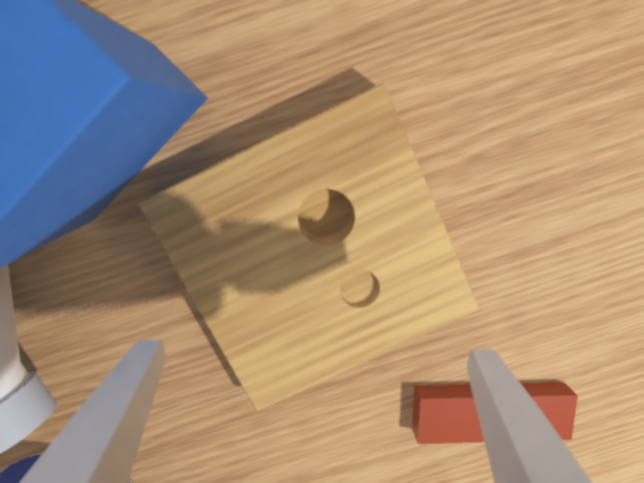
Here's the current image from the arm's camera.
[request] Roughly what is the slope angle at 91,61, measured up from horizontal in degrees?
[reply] 0
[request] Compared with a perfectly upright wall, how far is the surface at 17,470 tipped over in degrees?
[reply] 0
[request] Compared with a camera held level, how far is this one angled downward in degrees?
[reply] 76
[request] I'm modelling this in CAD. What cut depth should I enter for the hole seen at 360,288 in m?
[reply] 0.003
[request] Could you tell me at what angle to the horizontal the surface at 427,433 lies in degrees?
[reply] 0
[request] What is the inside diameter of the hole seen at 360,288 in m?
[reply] 0.014
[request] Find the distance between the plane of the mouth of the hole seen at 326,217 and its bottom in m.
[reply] 0.014
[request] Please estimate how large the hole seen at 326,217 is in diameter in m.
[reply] 0.019
